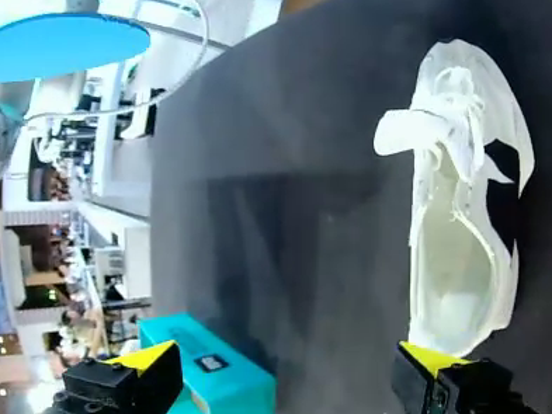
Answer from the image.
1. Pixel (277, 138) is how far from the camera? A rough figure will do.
About 470 mm.
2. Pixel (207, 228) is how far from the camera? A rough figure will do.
About 630 mm.
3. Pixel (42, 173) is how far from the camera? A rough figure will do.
About 4977 mm.
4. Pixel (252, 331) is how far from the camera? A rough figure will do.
About 509 mm.
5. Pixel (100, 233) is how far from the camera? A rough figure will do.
About 3232 mm.
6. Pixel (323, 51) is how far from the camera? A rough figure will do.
About 399 mm.
